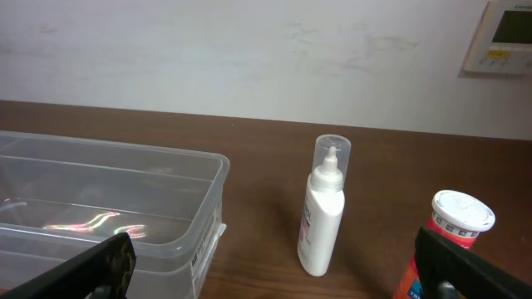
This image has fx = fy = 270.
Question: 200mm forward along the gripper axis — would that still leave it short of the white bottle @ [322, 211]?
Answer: Nope.

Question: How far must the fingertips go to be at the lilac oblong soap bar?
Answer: I don't see any lilac oblong soap bar in this image.

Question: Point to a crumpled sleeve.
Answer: I don't see a crumpled sleeve.

